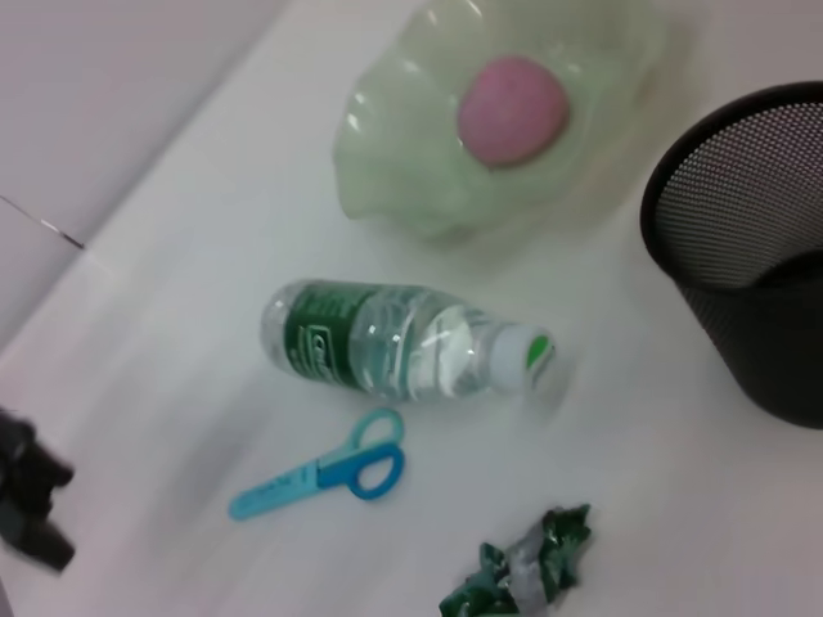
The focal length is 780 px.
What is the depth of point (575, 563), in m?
0.326
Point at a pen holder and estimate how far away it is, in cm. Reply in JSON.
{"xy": [759, 232], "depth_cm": 30.7}
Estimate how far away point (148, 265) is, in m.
0.687
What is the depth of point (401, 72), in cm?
52.3
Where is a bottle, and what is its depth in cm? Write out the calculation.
Location: (412, 354)
Edge pixels: (409, 402), (422, 286)
Apparent span = sqrt((422 - 409)**2 + (402 - 286)**2) = 117 px
Physical span ~ 5.8 cm
Depth = focal length * physical span / apparent span = 780 * 5.8 / 117 = 38.7 cm
